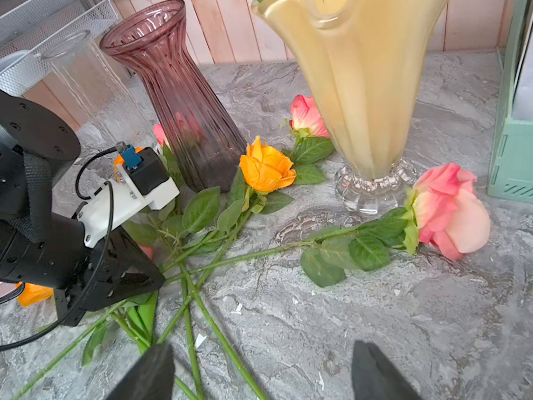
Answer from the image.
If a scanner moves across this frame left to right, which of the orange rose @ 265,164 or the purple vase @ 145,42 gets scanned earlier?
A. the purple vase
B. the orange rose
=> A. the purple vase
Would turning the camera right reduce the error in centring the purple vase @ 145,42?
A. no
B. yes
=> A. no
In a y-up frame laid over the photo, is the y component of the offset vector from the purple vase @ 145,42 toward the orange rose @ 265,164 negative or positive?
A. negative
B. positive
=> A. negative
